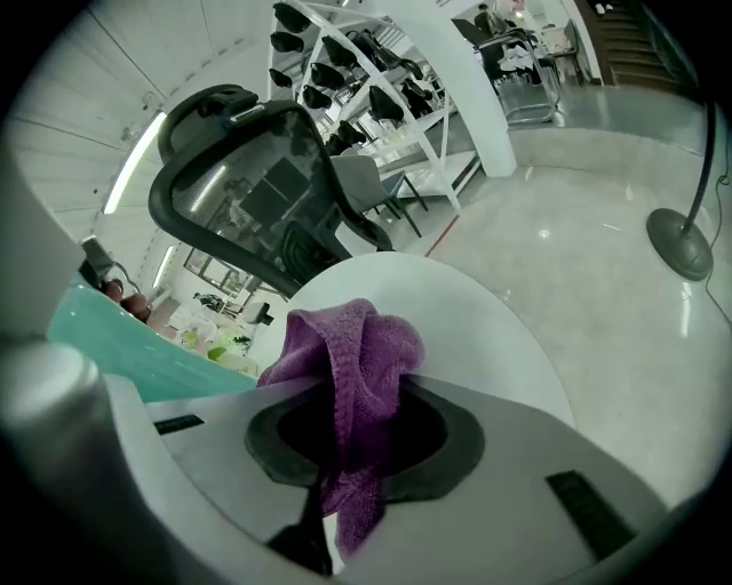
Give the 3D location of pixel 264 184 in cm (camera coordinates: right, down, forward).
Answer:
(-25.4, -25.3, 35.9)

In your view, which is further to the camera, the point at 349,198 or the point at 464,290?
the point at 349,198

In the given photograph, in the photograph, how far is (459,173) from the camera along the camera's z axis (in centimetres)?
109.9

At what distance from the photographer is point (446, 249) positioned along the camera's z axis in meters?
1.041

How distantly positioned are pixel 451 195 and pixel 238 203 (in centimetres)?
126.2

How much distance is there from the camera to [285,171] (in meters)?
0.398

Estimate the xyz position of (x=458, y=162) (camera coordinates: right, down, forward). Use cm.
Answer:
(77.0, -104.4, 118.4)

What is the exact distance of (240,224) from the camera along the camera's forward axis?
1.087ft

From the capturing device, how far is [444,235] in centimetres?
111.6

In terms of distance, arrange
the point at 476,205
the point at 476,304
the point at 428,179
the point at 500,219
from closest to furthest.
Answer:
the point at 476,304, the point at 500,219, the point at 476,205, the point at 428,179

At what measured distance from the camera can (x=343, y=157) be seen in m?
0.784

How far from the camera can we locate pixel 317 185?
50.2 centimetres

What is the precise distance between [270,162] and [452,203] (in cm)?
121.7

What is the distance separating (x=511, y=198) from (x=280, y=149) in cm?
132.4

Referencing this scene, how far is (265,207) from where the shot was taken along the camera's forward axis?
0.378 m

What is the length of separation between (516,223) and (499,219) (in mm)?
113

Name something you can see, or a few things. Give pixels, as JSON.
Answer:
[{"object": "purple cloth", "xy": [349, 378]}]

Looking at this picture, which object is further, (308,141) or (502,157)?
(502,157)
